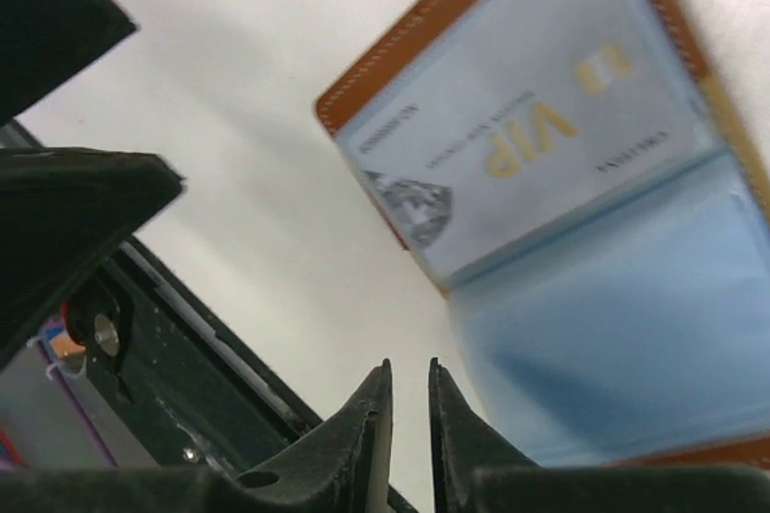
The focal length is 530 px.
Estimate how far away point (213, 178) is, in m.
0.25
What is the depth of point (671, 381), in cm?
14.0
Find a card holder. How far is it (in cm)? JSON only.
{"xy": [518, 122], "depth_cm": 14.2}
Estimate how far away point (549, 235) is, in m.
0.15
